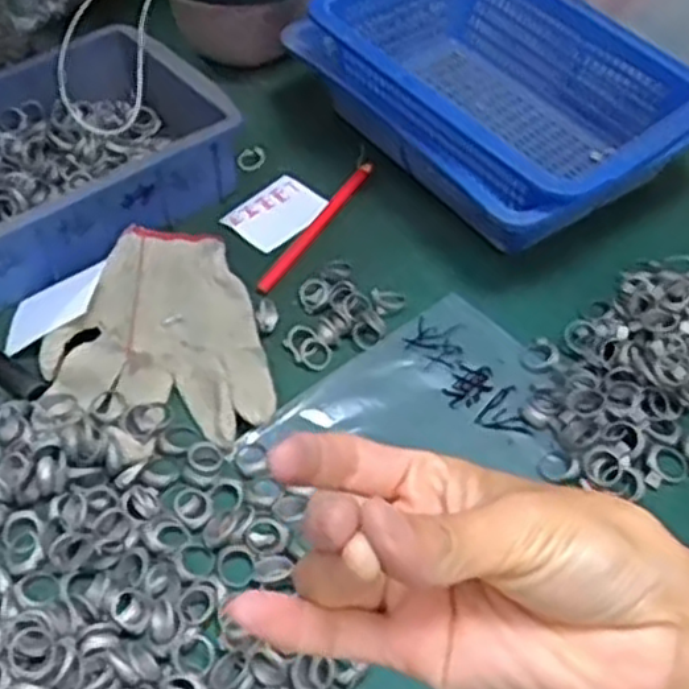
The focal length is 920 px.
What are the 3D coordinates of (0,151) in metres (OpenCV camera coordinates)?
(-0.269, -0.152, 0.718)

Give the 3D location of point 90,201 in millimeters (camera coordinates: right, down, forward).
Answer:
(-180, -102, 651)

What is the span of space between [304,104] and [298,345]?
0.968 feet

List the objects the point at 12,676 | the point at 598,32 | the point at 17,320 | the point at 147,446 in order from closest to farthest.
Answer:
the point at 12,676
the point at 147,446
the point at 17,320
the point at 598,32

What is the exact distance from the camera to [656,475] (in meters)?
0.54

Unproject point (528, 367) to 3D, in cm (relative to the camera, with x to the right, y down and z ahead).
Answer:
(12.1, 1.5, 59.9)

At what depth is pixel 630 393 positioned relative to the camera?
55.6 centimetres

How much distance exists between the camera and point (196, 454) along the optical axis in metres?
0.55

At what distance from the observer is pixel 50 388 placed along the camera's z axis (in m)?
0.58

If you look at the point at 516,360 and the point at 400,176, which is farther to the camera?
the point at 400,176

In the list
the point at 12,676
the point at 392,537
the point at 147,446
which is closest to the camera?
the point at 392,537

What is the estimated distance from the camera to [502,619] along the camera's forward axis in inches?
10.04

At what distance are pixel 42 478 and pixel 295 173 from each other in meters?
0.33

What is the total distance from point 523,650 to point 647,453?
32.0 centimetres

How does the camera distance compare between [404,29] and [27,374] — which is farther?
[404,29]

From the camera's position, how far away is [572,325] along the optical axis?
62.2 centimetres

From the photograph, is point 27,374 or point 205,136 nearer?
point 27,374

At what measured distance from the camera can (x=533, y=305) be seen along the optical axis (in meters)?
0.64

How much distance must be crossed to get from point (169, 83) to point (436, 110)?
238 mm

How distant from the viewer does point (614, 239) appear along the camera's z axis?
2.357 ft

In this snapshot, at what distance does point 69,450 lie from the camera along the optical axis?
539 mm

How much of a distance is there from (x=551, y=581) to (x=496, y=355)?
14.61 inches

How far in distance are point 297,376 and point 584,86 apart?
1.173 feet
